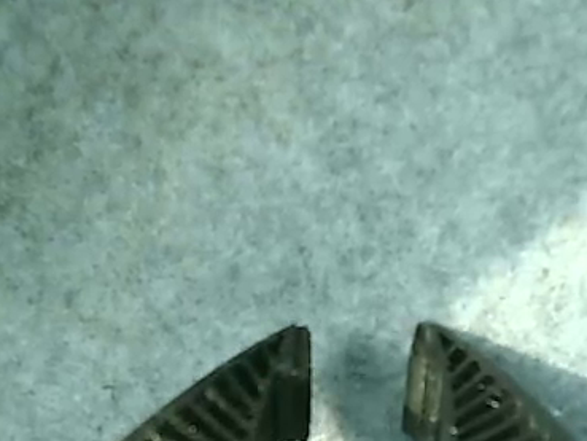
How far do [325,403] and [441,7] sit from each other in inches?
2.80

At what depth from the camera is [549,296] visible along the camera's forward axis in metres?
0.11

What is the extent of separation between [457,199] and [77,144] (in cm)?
7.2

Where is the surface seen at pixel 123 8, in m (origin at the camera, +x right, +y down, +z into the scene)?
(-0.031, -0.039, 0.136)

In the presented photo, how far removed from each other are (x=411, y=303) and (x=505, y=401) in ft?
0.09

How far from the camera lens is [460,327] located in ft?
0.39

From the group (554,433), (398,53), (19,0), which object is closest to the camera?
(554,433)

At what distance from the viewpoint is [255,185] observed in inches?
5.09

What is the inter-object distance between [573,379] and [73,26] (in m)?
0.11

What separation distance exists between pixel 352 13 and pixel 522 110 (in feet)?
0.11

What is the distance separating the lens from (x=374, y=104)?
4.80 inches

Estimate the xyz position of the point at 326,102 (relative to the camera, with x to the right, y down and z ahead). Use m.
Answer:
(0.006, -0.020, 0.125)

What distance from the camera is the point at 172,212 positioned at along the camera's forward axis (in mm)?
135

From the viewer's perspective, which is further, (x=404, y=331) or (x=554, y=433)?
(x=404, y=331)

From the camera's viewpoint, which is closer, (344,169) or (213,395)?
(213,395)

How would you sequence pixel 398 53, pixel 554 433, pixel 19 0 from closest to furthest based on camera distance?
pixel 554 433, pixel 398 53, pixel 19 0

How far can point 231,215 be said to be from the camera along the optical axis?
0.429 ft

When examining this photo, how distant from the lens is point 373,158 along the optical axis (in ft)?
0.40

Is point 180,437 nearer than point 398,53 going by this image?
Yes

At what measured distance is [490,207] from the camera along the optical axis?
0.382 ft

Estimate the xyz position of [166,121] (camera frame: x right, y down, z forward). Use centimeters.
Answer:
(-2.3, -1.8, 13.4)

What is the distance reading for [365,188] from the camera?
0.12m
